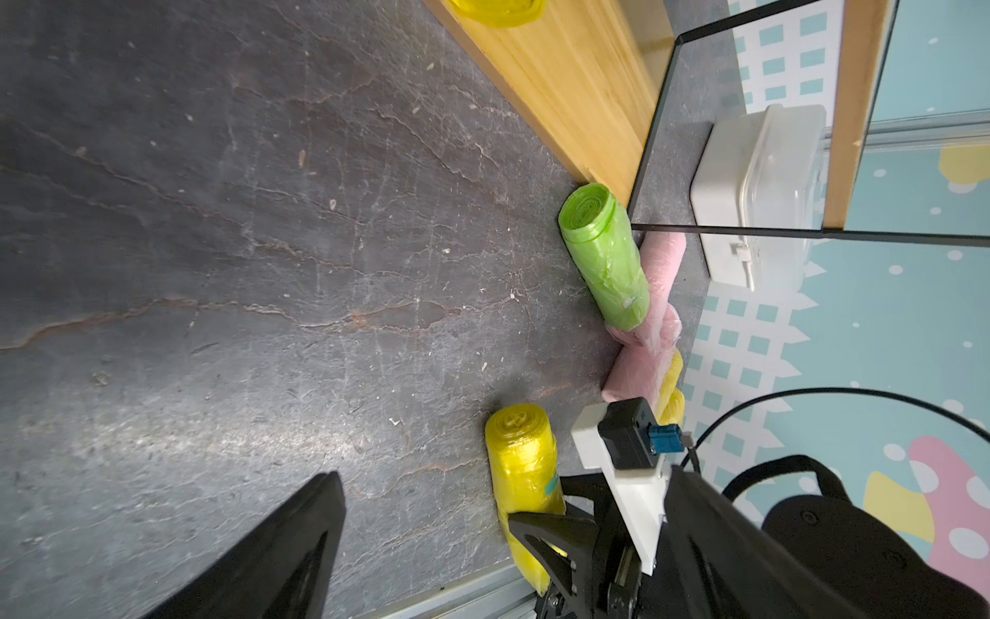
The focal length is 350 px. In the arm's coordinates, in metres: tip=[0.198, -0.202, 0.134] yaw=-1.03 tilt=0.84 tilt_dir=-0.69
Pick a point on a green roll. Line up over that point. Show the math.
Green roll: pixel (605, 257)
Going straight down, the gripper lands at: (328, 368)
Gap right in the image ≈ 0.202 m
Gap up in the image ≈ 0.042 m
Image right, in the arm's axes = (cos(yaw), sin(yaw)) = (cos(-1.03), sin(-1.03)) = (0.515, -0.857)
Image up, in the arm's axes = (-sin(yaw), cos(yaw)) = (0.857, 0.515)
Move = gap right × image right + gap up × image up = 0.202 × (0.515, -0.857) + 0.042 × (0.857, 0.515) = (0.140, -0.151) m
New position = tip + move = (0.198, -0.202) + (0.140, -0.151) = (0.338, -0.353) m
Length of the move = √(0.140² + (-0.151)²) = 0.206 m
Lined up to begin with (within 0.02 m)? 0.206 ≥ 0.02, so no
